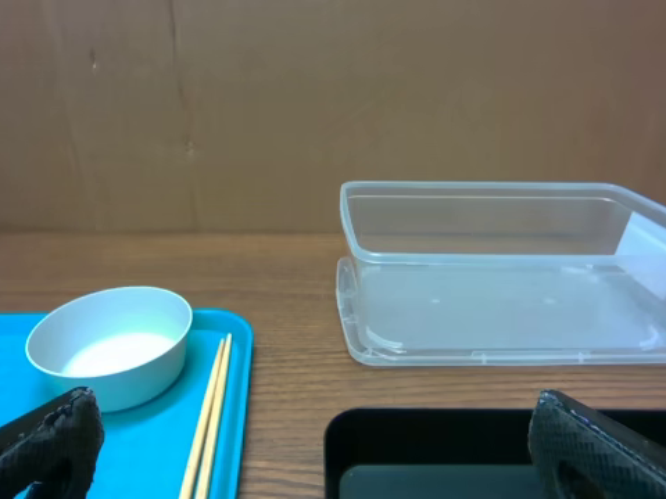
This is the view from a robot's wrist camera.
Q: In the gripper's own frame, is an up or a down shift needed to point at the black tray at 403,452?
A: down
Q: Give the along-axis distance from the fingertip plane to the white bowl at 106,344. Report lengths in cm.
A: 25.1
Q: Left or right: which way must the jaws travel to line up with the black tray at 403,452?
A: right
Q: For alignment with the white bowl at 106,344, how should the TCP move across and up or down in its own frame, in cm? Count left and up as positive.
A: (18.4, -17.0)
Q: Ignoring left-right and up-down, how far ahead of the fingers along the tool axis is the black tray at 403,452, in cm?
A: 13.6
